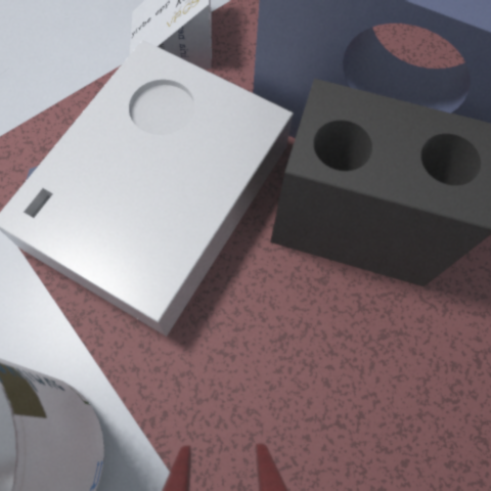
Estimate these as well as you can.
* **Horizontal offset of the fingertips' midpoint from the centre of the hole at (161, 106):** 16.5 cm
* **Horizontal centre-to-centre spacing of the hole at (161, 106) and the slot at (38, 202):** 7.8 cm
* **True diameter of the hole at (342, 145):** 2.4 cm
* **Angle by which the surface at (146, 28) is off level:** 44°
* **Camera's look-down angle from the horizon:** 69°
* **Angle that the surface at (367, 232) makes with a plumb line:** 0°
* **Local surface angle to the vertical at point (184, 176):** 90°
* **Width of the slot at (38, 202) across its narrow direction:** 0.6 cm
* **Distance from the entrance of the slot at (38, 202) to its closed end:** 0.8 cm
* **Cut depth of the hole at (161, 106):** 0.5 cm
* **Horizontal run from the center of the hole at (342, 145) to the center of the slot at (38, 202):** 13.5 cm
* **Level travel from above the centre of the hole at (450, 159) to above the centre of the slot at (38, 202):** 17.7 cm
